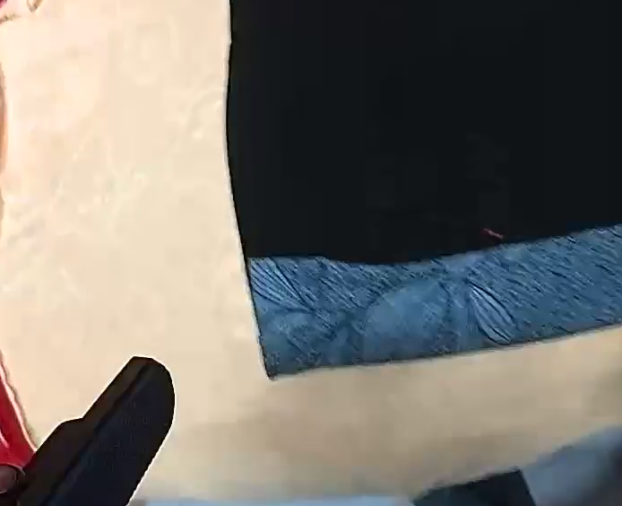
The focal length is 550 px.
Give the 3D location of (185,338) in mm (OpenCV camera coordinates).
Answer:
(-77, 52, 328)

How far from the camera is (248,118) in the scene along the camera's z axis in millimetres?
323

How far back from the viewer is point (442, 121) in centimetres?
29.1

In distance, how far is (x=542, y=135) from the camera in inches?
10.84

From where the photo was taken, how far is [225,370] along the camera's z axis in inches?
12.68

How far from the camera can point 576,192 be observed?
26.8 cm

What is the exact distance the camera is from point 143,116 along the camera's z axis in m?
0.352

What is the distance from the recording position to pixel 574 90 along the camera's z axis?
0.896 feet

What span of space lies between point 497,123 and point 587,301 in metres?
0.110

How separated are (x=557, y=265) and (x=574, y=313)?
1.14 inches

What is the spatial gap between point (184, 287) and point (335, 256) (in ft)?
0.319

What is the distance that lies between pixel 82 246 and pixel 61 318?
53mm

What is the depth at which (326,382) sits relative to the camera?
1.011 feet

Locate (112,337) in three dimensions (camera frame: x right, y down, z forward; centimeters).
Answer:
(-13.1, 5.7, 34.5)

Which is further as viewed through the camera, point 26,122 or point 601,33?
point 26,122

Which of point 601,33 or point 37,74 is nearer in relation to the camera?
point 601,33

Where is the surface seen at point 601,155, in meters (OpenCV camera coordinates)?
(0.156, -0.051, 0.265)

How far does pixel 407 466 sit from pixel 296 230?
0.544 feet

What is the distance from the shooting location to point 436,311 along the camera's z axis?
0.936ft

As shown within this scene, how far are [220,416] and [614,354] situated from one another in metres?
0.241
